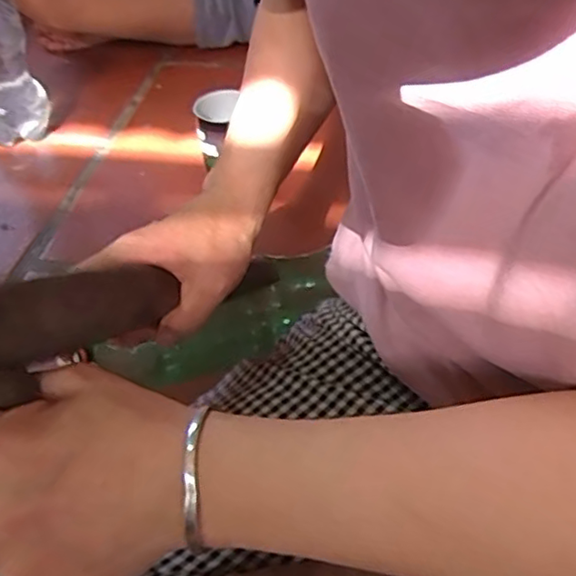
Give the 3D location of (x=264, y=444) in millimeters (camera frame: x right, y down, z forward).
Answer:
(-8, 59, 240)

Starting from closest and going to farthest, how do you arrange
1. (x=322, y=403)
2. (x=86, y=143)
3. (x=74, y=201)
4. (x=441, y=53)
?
(x=441, y=53)
(x=322, y=403)
(x=74, y=201)
(x=86, y=143)

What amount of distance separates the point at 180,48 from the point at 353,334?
94.6cm

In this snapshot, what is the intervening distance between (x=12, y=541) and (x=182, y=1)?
1192 mm

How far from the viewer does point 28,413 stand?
0.825 ft

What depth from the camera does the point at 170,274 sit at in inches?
14.62

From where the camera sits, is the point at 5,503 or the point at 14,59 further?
the point at 14,59

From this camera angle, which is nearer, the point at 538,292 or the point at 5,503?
the point at 538,292

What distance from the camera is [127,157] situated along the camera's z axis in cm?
89.7

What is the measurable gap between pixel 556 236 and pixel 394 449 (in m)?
0.09

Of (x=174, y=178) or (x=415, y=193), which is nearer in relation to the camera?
(x=415, y=193)

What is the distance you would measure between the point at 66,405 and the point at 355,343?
186mm

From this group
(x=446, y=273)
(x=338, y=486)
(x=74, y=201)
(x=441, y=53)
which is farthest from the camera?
(x=74, y=201)

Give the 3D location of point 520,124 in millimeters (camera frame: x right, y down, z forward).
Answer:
(75, -53, 188)

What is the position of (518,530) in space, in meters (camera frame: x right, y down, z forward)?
(0.071, 0.074, 0.187)

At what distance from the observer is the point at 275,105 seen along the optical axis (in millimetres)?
407

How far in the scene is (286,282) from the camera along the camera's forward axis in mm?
587

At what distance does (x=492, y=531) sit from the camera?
0.19m

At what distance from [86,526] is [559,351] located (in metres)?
0.18

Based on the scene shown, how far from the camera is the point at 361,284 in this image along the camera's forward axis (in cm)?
35.0

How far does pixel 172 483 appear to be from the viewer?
0.25 m

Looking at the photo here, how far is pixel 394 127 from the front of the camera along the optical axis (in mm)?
211

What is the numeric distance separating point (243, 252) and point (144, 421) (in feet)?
0.51
